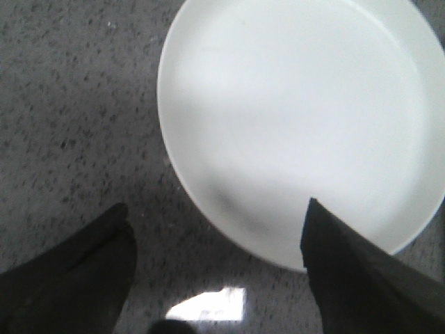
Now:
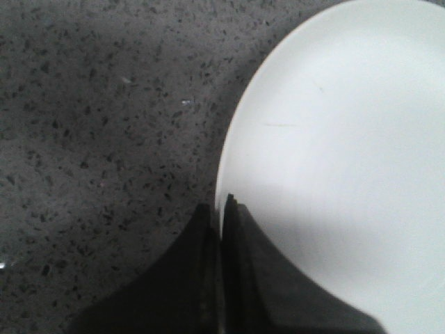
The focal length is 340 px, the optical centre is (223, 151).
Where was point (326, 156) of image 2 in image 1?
[260, 75]
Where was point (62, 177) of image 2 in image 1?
[70, 86]
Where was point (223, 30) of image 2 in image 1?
out of view
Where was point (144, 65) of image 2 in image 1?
[123, 15]
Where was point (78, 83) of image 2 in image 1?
[79, 27]
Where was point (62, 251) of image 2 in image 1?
[72, 131]
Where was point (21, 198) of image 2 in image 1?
[44, 98]
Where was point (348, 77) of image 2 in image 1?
[275, 19]
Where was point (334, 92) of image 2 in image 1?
[264, 30]
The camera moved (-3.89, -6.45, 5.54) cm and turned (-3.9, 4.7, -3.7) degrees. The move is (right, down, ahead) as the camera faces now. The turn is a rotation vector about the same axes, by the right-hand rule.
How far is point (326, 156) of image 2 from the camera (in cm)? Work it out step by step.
In image 1: (260, 75)
Lens distortion: small
With the camera's turn undone = (260, 75) rotated by (3.9, -4.7, 3.7) degrees = (238, 53)
Parallax in y = 53 - 156 = -103 px
Pixels from centre = 53 - 151 = -98 px
Depth = (focal length · move down - pixels from centre · move ahead) / parallax = (340 · (-6.45) - (-98) · 5.54) / (-103) = (-2193 - (-542.92)) / (-103) = -1650.08 / (-103) = 16.0 cm
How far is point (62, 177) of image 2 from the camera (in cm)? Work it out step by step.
In image 1: (70, 86)
Lens distortion: small
With the camera's turn undone = (70, 86) rotated by (3.9, -4.7, 3.7) degrees = (38, 47)
Parallax in y = 47 - 177 = -130 px
Pixels from centre = 47 - 151 = -104 px
Depth = (focal length · move down - pixels from centre · move ahead) / parallax = (340 · (-6.45) - (-104) · 5.54) / (-130) = (-2193 - (-576.16)) / (-130) = -1616.84 / (-130) = 12.4 cm
